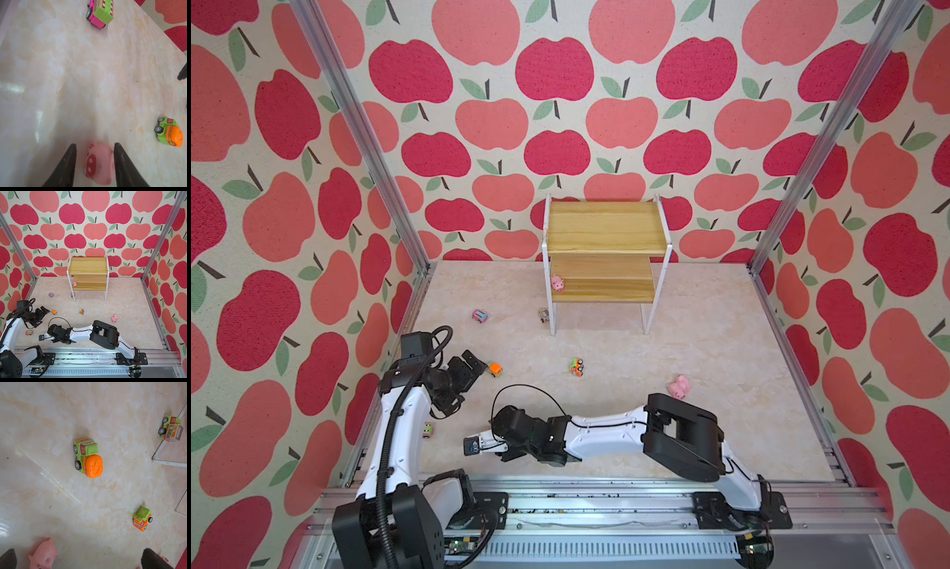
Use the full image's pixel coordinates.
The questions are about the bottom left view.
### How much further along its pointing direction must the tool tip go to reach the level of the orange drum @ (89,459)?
10.2 centimeters

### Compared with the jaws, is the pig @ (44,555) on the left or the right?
left

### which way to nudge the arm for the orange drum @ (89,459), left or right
right

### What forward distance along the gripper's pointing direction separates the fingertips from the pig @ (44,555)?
5.7 centimeters

